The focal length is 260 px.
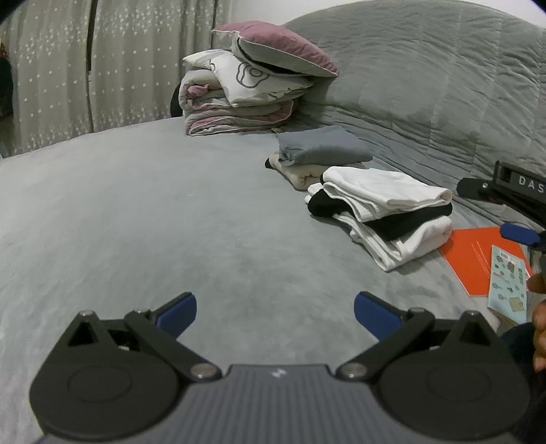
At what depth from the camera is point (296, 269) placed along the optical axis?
0.322m

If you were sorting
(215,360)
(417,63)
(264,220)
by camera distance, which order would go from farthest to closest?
(417,63) → (264,220) → (215,360)

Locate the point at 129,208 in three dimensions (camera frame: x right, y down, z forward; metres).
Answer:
(-0.287, -0.048, 0.418)

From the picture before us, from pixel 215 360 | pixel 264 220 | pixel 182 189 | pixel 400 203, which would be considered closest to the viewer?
pixel 215 360

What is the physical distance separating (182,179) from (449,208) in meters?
0.555

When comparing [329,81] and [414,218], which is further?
[329,81]

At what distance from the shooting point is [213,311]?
254 mm

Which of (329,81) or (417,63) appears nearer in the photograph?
(417,63)

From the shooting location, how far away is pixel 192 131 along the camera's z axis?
36.87 inches

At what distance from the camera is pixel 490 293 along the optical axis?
284 millimetres

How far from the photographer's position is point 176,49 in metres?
1.765

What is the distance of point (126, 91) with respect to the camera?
5.786ft

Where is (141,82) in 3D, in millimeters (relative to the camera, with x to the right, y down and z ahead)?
(-1307, -1418, 1793)

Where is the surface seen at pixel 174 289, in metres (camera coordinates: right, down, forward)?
(-0.124, 0.066, 0.273)

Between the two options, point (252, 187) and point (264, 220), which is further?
point (252, 187)

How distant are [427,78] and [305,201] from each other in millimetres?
550

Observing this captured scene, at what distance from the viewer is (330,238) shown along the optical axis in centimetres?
38.7

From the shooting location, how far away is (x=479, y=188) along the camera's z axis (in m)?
0.149

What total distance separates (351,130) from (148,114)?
2.071m

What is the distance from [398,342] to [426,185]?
40.7cm

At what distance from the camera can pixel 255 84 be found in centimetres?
86.0

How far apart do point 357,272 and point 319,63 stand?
0.844 m

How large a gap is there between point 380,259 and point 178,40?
2571mm
